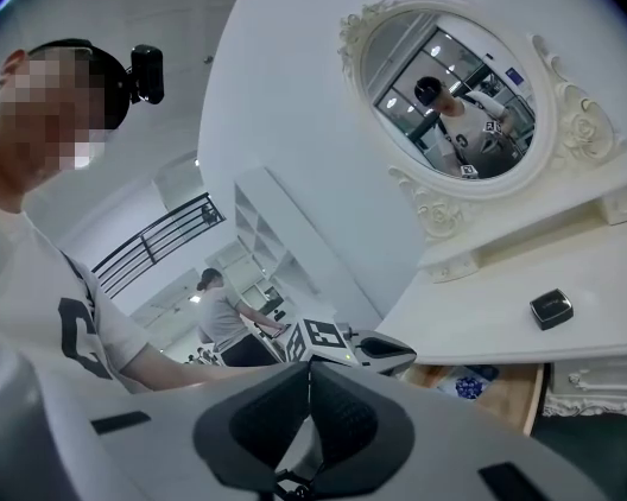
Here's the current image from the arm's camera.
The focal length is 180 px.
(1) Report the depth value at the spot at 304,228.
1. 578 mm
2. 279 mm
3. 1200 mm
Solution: 3
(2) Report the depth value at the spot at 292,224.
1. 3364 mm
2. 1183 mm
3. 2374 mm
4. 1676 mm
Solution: 2
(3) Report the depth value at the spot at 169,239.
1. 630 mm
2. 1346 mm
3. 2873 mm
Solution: 3
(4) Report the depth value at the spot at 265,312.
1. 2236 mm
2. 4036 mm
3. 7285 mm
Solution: 1
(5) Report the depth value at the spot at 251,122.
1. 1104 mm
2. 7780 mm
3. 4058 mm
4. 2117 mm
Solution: 1
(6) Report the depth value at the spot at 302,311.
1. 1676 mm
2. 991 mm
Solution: 1
